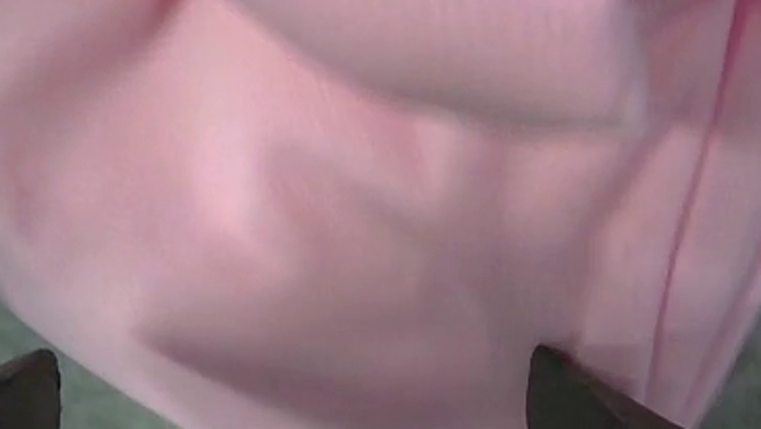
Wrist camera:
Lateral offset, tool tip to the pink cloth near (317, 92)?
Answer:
0.5cm to the right.
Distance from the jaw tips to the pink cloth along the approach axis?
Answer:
3.3cm.
